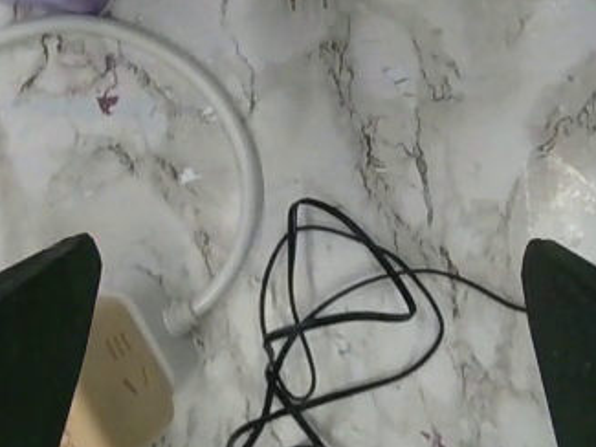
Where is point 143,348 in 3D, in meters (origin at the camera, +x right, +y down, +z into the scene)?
(-0.057, 0.046, 0.275)

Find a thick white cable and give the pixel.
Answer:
(120, 35)

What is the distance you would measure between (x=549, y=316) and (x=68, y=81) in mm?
238

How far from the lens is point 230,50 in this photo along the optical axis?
0.295m

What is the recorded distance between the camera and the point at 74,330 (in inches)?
5.54

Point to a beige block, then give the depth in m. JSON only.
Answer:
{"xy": [116, 396], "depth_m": 0.242}

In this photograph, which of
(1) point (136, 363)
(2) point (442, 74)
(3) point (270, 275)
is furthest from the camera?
(3) point (270, 275)

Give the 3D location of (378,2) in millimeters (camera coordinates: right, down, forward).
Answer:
(33, -90, 285)

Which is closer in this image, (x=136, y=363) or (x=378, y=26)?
(x=136, y=363)

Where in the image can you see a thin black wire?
(329,319)

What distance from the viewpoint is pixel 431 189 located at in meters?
0.293

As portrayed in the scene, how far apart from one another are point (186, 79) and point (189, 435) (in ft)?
0.500

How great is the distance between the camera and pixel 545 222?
0.948 feet

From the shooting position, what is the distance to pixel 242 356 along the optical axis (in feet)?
1.026

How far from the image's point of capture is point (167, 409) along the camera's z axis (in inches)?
10.64

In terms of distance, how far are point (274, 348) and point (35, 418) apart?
190mm

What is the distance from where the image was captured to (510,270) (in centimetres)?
29.4

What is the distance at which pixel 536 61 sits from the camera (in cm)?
28.0

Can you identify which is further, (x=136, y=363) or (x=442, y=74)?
(x=442, y=74)
